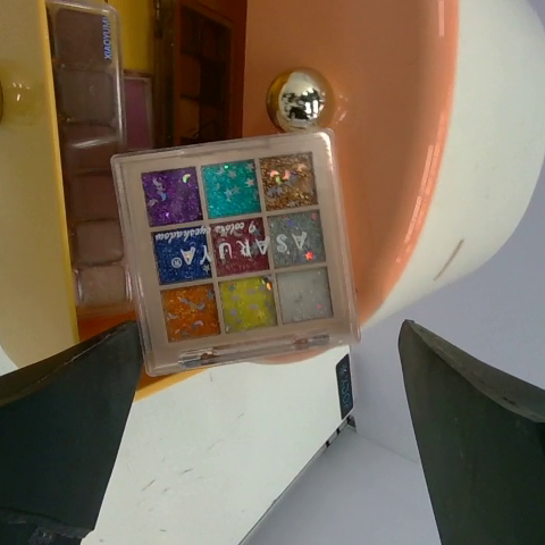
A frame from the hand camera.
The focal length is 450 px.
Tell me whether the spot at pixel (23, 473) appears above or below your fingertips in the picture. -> below
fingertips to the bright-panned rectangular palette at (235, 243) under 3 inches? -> yes
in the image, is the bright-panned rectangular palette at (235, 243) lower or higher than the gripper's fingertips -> higher
